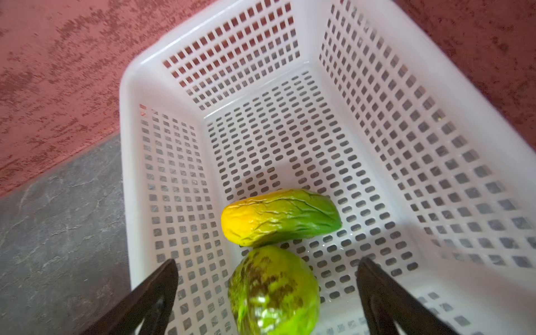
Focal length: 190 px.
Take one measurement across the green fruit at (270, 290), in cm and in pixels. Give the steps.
True size: about 7.6 cm
Edges: (228, 290), (319, 290)
Apparent size = 319 - 228 = 91 px
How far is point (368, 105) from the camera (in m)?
0.192
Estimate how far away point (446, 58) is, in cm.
12.6
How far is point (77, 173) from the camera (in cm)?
35.3
